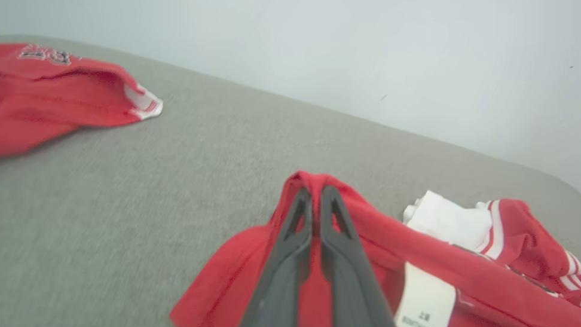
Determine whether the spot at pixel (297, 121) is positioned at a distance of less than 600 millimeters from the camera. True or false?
true
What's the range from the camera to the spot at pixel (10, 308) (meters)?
around 0.140 meters
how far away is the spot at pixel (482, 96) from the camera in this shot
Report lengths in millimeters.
around 639 millimeters
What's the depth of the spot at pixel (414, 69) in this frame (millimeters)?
around 602 millimeters
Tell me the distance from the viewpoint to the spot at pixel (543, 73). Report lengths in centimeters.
around 61.2 centimeters
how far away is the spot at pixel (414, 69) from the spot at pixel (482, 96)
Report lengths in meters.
around 0.191 meters
